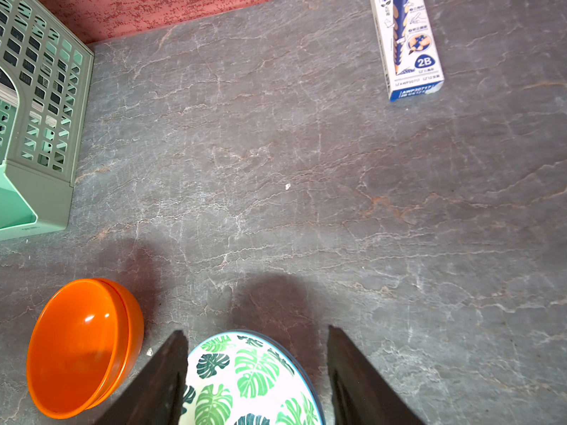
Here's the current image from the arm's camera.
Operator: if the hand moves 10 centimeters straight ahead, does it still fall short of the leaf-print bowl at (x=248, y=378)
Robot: Nope
